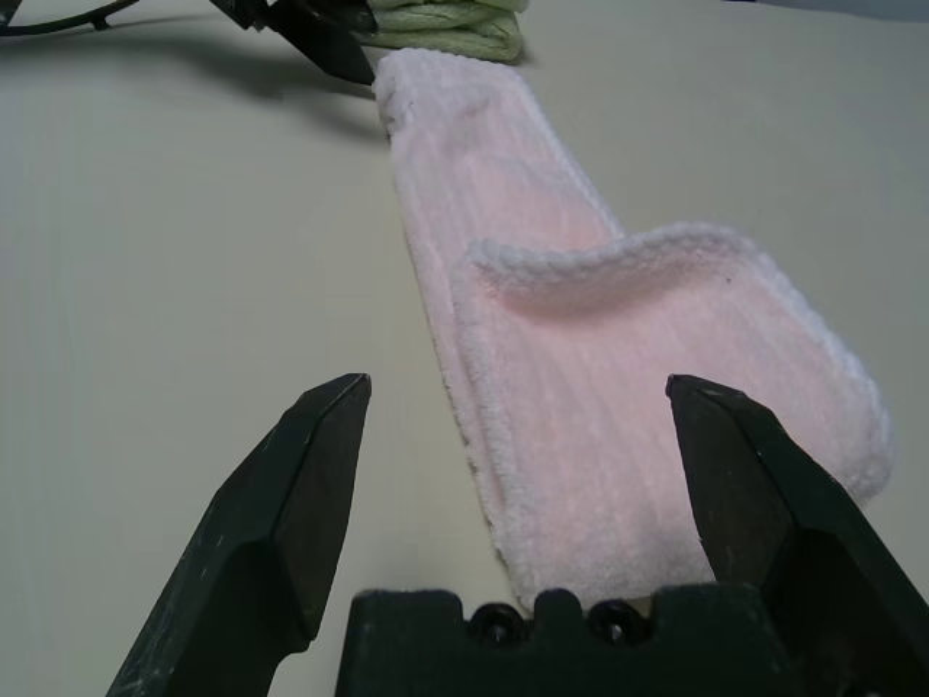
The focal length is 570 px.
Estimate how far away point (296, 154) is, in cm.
30.5
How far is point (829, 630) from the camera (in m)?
0.07
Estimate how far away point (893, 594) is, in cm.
6.6
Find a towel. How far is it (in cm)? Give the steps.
Pixel: (566, 318)
Edge pixels: (437, 351), (762, 252)
Apparent size = sqrt((762 - 437)**2 + (351 - 252)**2) = 340 px
Actual size ~ 12.5 cm
Distance = focal length * actual size / apparent size = 570 * 12.5 / 340 = 21.0 cm
